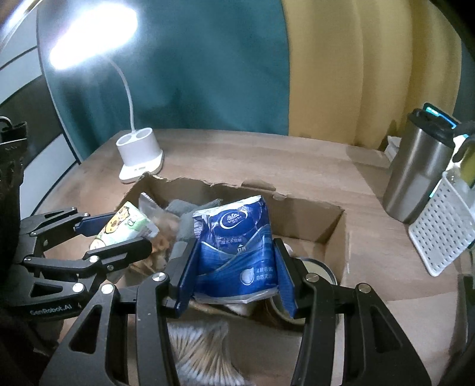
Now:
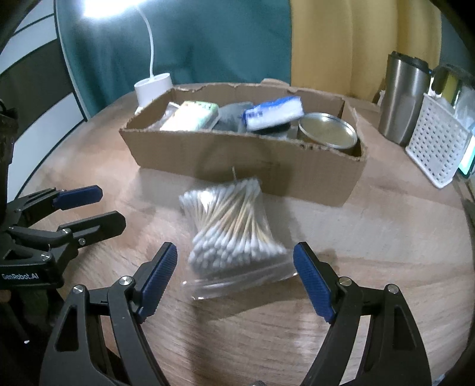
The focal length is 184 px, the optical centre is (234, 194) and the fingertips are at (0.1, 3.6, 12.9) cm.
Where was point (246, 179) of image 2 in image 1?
[215, 321]
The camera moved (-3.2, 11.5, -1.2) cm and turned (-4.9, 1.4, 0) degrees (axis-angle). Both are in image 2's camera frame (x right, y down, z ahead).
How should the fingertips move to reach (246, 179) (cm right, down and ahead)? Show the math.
Same point in image 1: (215, 321)
Lens distortion: too large to triangulate
Depth by eye: about 15.8 cm
Right of the camera = (x - centre x) * depth / focal length = (246 - 234) * 15.8 / 184 = 1.0 cm
Down from the camera = (y - centre y) * depth / focal length = (179 - 194) * 15.8 / 184 = -1.3 cm
Offset = (right, down, depth) - fingertips = (1.0, -1.3, 15.8) - (0.1, 3.6, 12.9) = (0.9, -4.9, 2.9) cm
Between the fingers? no
